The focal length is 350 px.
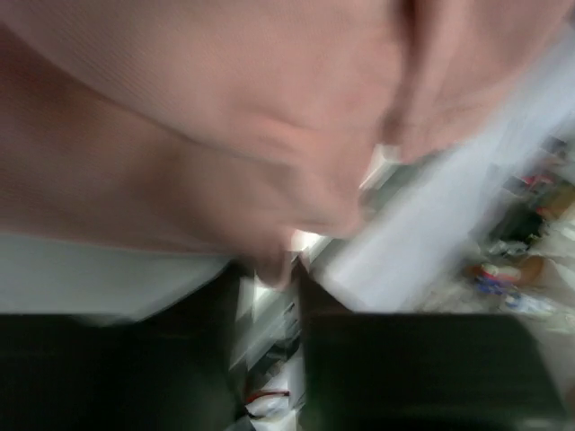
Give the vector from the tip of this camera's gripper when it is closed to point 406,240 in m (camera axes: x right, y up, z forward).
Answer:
(0.134, -0.005, 0.209)

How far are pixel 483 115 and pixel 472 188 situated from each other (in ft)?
1.037

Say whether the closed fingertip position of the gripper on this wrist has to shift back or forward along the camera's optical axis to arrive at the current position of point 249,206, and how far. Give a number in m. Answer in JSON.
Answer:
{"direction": "back", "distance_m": 0.038}

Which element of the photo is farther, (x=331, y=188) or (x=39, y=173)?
(x=331, y=188)

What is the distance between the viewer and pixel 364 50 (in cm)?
9.4

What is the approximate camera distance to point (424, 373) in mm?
43

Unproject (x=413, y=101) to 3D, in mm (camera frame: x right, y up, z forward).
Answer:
(46, 40, 120)

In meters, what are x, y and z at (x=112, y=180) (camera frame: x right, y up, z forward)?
(-0.038, 0.009, 0.079)

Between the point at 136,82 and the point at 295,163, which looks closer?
the point at 136,82

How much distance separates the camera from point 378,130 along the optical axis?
134 mm

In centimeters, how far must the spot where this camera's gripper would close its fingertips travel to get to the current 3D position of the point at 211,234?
4.3

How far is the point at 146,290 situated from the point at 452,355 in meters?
0.108

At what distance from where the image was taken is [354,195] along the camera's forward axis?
151 millimetres

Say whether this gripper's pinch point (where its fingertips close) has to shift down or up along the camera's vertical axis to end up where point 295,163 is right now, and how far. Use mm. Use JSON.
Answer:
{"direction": "up", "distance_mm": 33}

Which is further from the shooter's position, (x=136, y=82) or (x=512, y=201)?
(x=512, y=201)

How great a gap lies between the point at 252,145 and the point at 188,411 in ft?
0.243

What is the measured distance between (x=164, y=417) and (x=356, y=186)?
0.109 meters

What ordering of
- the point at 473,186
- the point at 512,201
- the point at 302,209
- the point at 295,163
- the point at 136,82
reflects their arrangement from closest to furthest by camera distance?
the point at 136,82, the point at 295,163, the point at 302,209, the point at 473,186, the point at 512,201

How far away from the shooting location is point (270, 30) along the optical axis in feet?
0.238

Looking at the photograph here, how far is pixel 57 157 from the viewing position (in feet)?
0.225

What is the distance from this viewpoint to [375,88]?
109mm

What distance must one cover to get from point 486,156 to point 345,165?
29.3 centimetres

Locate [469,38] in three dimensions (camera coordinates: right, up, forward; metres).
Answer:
(0.058, 0.055, 0.107)

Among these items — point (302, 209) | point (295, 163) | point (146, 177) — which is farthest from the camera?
point (302, 209)

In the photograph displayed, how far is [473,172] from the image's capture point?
1.214 feet

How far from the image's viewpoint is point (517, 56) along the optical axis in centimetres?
11.7

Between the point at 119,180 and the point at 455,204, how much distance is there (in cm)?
42.0
